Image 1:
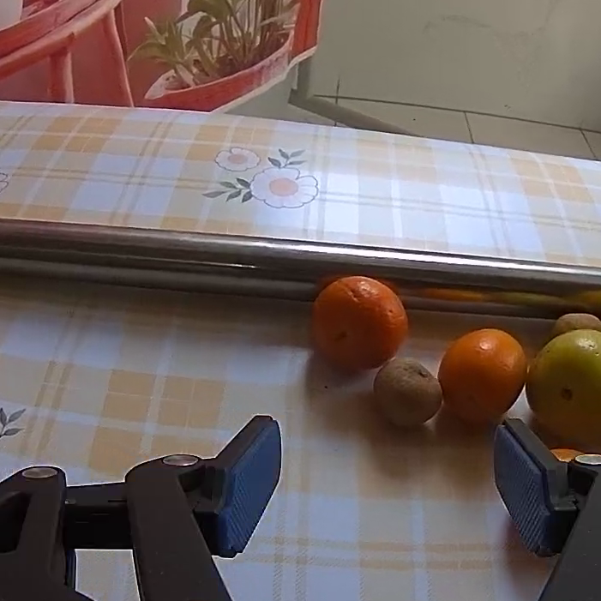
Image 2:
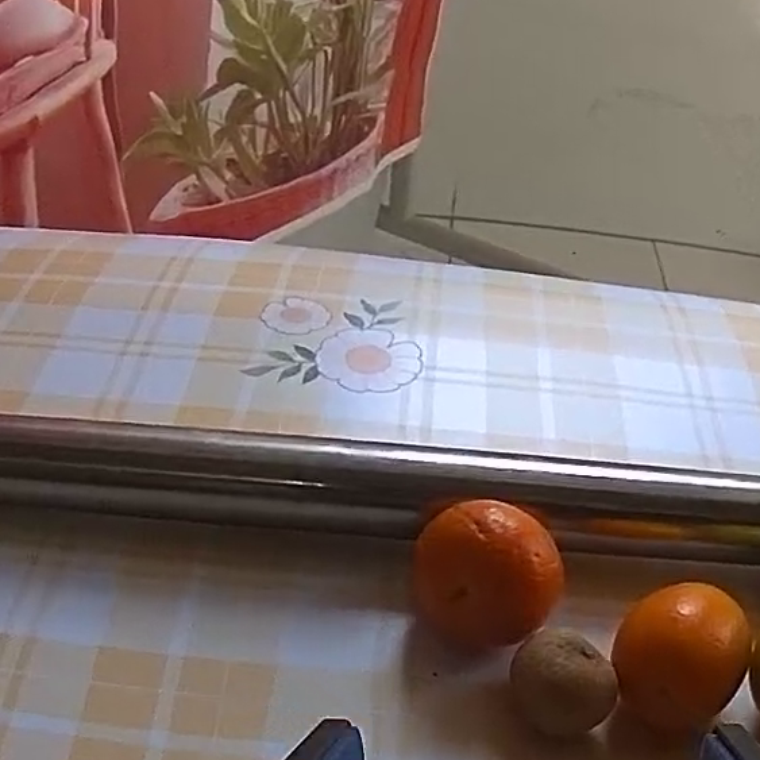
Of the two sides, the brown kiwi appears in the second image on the right.
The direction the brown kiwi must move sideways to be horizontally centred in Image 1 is left.
